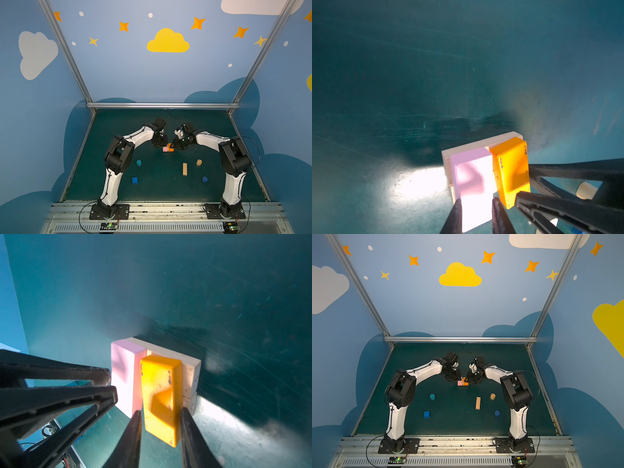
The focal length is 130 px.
Of the two, the pink wooden bar seen at (472, 178) and the point at (502, 123), the farther is the point at (502, 123).
Of the two, the point at (346, 158) and the point at (519, 82), the farther is the point at (519, 82).
The actual distance between the pink wooden bar seen at (472, 178) and the point at (502, 123) is close to 5.8 centimeters.
A string stretched from the point at (519, 82) to the point at (393, 93) would measure 10.6 centimeters.
The point at (411, 210) has a depth from the camera of 11.5 centimeters.
In the real scene, the point at (411, 210) and the point at (507, 188) are separated by 8.6 centimeters, point to point.
